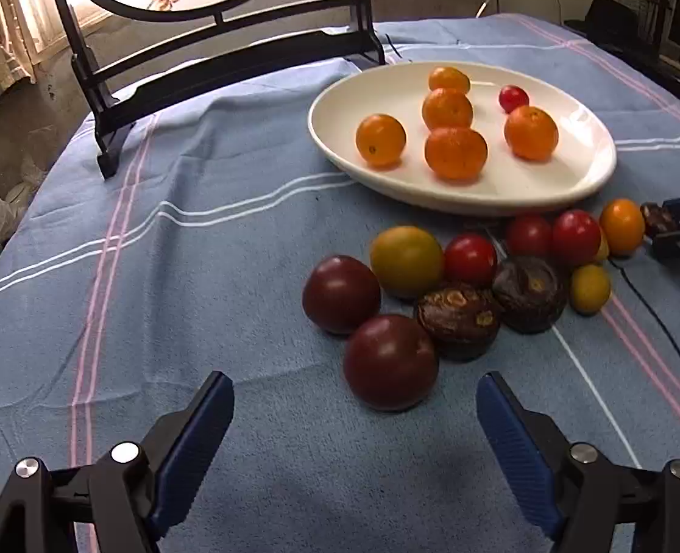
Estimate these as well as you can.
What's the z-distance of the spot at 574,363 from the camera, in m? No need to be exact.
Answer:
Around 0.16 meters.
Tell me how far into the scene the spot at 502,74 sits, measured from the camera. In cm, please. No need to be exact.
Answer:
It's roughly 33 centimeters from the lens.
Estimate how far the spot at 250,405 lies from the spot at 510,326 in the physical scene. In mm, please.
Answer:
Estimated: 138 millimeters.
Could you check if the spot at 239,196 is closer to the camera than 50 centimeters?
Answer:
yes
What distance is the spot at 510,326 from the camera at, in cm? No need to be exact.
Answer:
Maybe 18 centimeters.
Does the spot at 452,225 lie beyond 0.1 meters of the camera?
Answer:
yes
